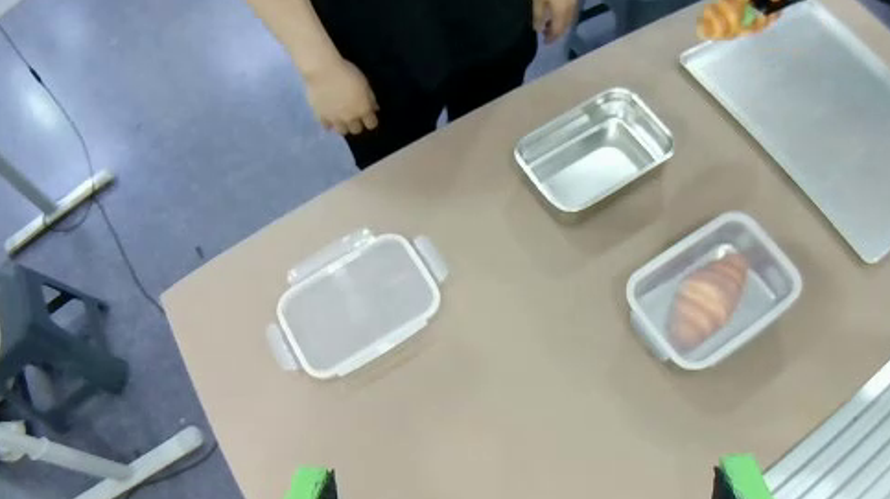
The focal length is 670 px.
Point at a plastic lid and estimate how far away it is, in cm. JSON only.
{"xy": [362, 297], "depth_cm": 79.3}
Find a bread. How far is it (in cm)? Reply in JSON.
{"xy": [708, 293], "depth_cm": 76.0}
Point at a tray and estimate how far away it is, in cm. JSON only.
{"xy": [804, 85], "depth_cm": 91.9}
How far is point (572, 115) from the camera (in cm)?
84.2
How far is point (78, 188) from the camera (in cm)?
190.9
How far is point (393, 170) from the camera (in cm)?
86.7
